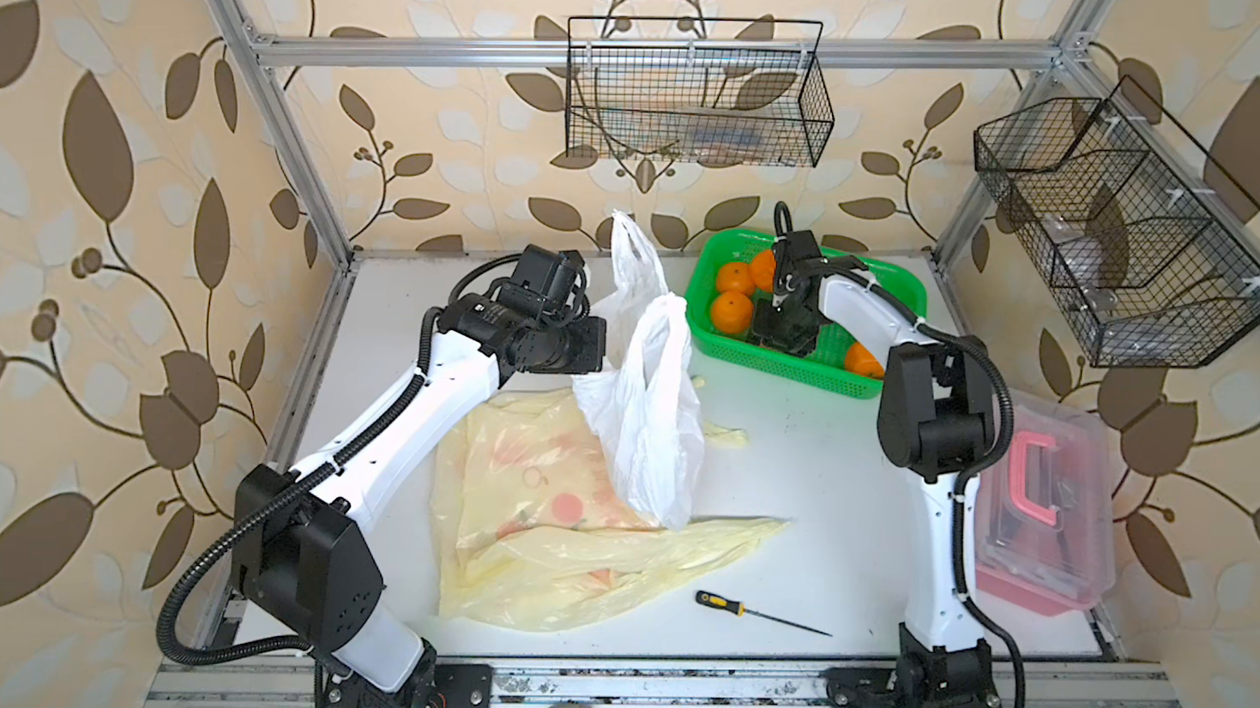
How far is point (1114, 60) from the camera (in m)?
0.859
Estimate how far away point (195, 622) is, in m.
0.854
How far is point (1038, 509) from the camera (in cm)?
78.3
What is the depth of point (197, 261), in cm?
84.2
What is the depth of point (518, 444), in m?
0.948
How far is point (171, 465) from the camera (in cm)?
80.2
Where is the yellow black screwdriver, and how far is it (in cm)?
(708, 597), 82.2 cm
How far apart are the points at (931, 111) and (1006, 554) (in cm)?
67.4
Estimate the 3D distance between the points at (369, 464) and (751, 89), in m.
0.791
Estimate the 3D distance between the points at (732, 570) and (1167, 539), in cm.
52.9
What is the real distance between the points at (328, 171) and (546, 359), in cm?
69.2
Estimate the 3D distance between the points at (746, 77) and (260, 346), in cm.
87.6
